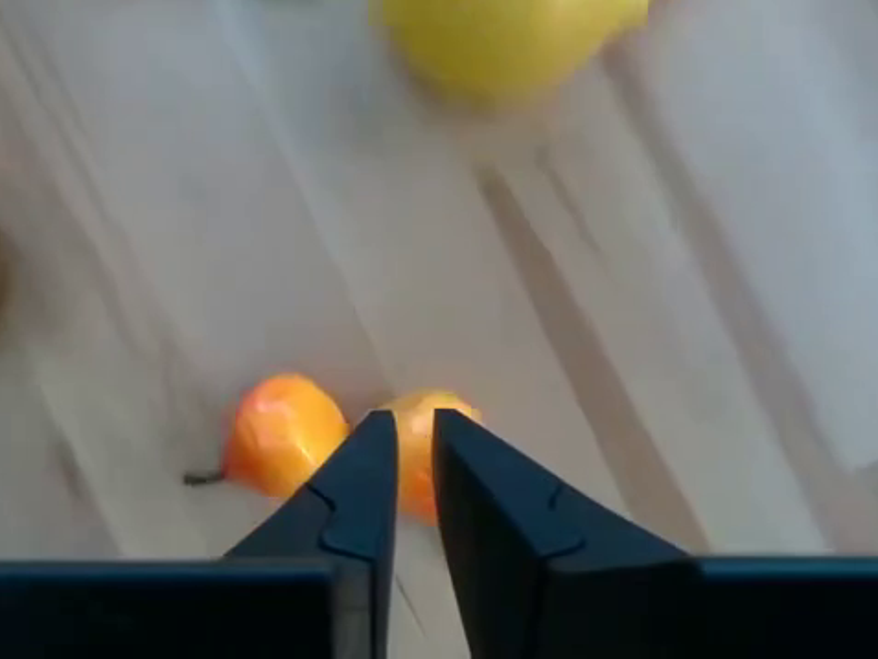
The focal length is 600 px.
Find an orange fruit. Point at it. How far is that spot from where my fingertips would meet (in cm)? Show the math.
Where the fingertips would meet: at (422, 430), depth ≈ 10.9 cm
Orange fruit: at (289, 429), depth ≈ 14.3 cm
Ahead = object depth - fingertip depth = 14.3 - 10.9 = 3.4 cm
Right of the fingertips ≈ -2.8 cm
Down from the fingertips ≈ 0.6 cm
Distance = sqrt(ahead^2 + right^2 + down^2) = sqrt(3.4^2 + (-2.8)^2 + 0.6^2) = 4.4 cm
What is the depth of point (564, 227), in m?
0.16
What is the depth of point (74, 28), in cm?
16.5
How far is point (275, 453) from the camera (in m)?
0.14
